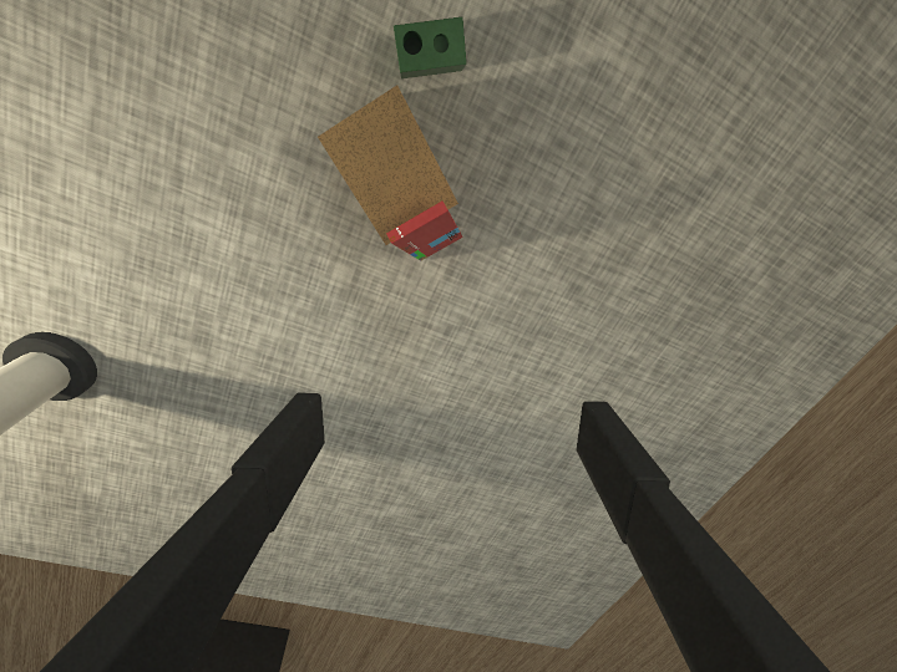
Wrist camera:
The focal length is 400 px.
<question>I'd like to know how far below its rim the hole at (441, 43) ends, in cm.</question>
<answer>0.8</answer>
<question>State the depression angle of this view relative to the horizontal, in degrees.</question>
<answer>63</answer>
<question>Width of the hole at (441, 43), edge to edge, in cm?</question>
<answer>1.4</answer>
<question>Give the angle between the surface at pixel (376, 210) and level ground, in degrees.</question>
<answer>0</answer>
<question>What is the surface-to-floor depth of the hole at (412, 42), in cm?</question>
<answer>2.6</answer>
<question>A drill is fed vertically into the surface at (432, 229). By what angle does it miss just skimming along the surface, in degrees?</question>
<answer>27</answer>
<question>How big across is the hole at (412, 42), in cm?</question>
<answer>1.7</answer>
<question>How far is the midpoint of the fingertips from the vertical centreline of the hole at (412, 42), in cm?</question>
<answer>16.2</answer>
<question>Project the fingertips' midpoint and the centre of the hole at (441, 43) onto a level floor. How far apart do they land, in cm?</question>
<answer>16.3</answer>
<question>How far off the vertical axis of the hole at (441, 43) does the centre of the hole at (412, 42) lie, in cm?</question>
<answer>2.5</answer>
